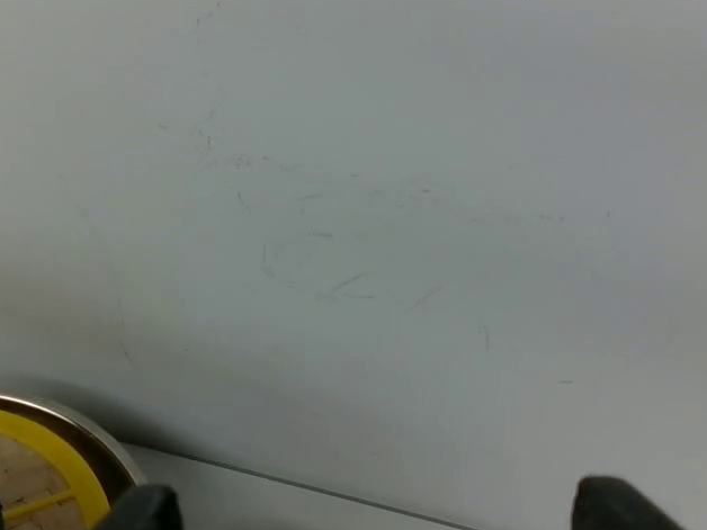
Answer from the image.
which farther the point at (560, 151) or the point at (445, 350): point at (445, 350)
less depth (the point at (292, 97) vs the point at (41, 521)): point at (292, 97)
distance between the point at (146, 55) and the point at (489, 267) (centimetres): 18
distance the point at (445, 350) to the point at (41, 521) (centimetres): 23
